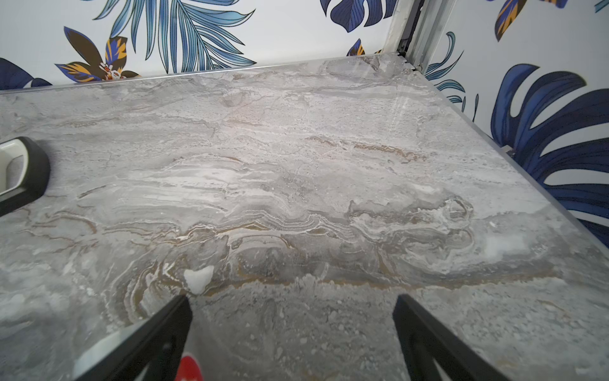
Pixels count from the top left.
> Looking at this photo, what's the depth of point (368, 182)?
20.7 cm
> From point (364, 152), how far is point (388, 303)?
14.0 cm
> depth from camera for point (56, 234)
17.7 cm
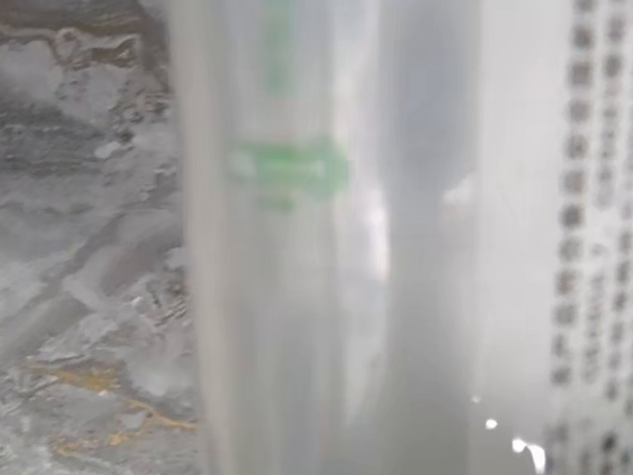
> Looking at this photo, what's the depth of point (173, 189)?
20.7 cm
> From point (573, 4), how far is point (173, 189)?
17.0 cm
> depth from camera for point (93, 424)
20.2 cm
